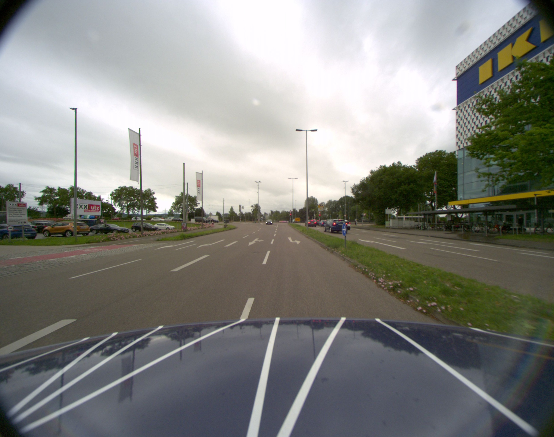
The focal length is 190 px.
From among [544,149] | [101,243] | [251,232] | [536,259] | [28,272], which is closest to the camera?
[28,272]

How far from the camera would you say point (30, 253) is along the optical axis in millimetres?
11011

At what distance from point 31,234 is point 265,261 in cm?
2265

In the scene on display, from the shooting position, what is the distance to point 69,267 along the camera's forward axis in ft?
27.3

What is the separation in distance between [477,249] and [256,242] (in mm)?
13481

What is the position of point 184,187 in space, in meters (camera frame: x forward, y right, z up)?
(27.71, -13.38, 4.78)

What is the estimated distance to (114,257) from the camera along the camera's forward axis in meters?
10.5

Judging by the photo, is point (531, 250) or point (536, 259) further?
point (531, 250)

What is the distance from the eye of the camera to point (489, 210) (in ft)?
64.4

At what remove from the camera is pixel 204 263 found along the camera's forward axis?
7.95 metres

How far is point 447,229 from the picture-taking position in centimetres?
2592

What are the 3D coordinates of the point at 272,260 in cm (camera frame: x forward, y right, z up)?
(802, -24, -166)

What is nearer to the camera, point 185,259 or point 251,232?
point 185,259

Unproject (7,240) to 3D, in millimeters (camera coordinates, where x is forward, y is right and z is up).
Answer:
(14497, -20178, -1504)

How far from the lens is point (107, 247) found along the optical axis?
1362cm

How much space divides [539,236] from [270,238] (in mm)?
21628

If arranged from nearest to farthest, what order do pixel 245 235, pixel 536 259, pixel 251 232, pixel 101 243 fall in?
1. pixel 536 259
2. pixel 101 243
3. pixel 245 235
4. pixel 251 232

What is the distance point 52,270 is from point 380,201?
37.2 metres

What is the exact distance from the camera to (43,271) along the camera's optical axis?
7634 millimetres

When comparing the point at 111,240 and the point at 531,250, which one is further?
the point at 111,240

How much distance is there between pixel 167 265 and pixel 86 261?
5.01 metres

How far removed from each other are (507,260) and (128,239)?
25.0m

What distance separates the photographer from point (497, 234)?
19145 mm
